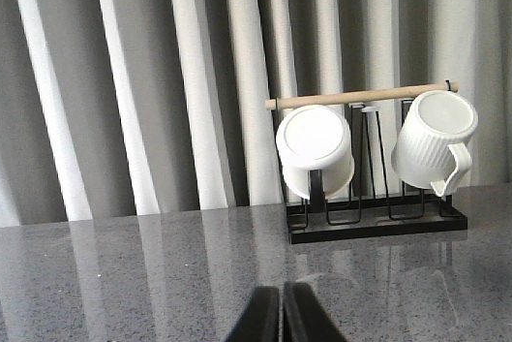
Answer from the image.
Operator: Suppose the image is cut down the middle and the two halves trade places. Would the cup then sit in the left-hand half?
(1) no
(2) yes
Robot: (2) yes
Operator: From which side should air be blown at the cup to move it away from the photo's middle, left or right?
(1) left
(2) right
Robot: (1) left
